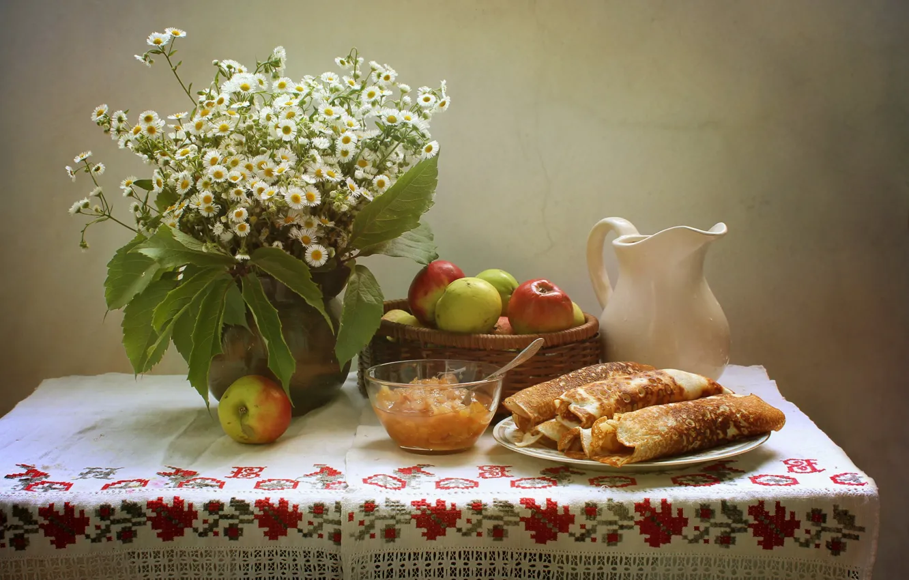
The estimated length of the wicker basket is 23.6 centimeters.
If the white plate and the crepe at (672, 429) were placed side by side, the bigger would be the white plate.
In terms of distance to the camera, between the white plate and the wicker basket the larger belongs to the wicker basket.
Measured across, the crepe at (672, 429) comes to 4.3 centimeters.
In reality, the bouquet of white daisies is 35.5 centimeters wide.
